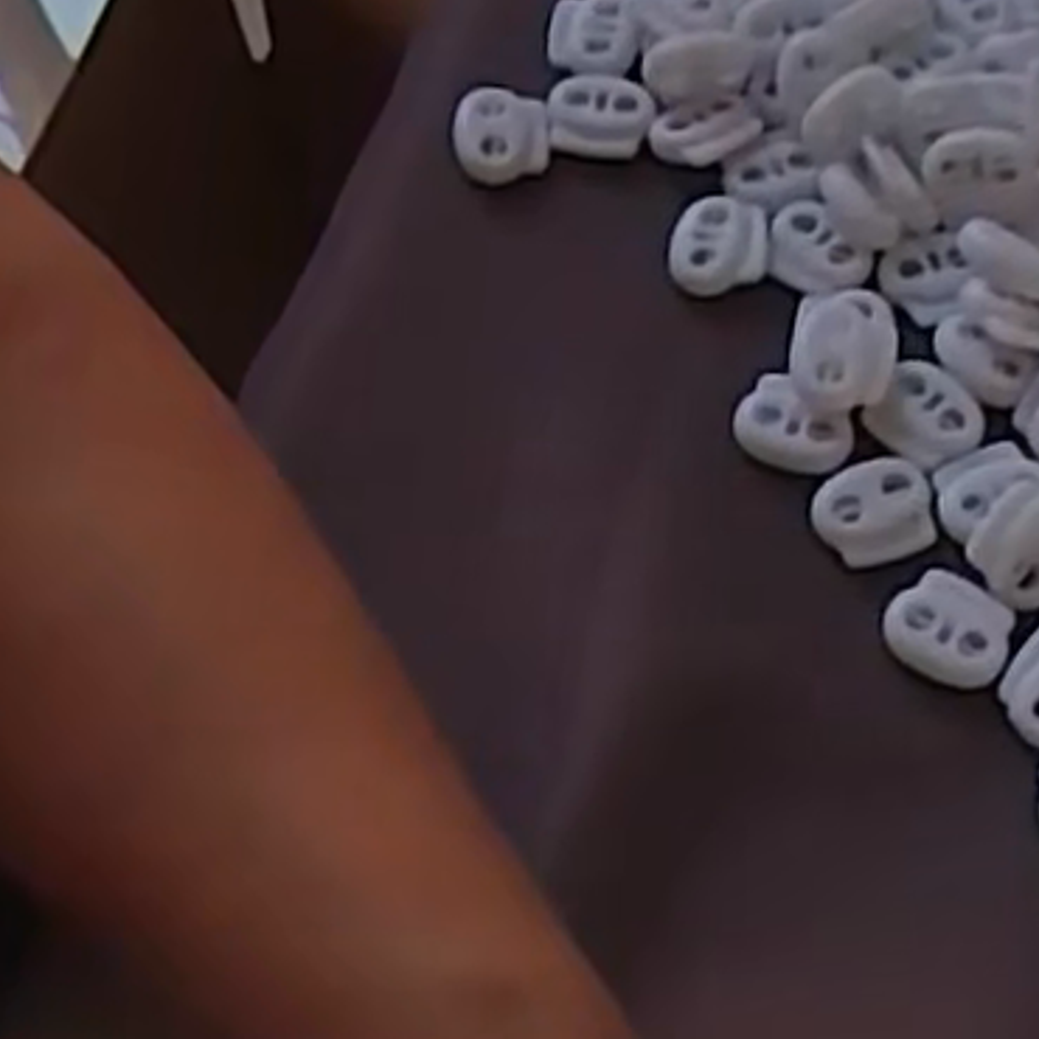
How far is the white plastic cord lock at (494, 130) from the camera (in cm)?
37.6
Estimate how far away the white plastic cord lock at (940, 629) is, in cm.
32.3
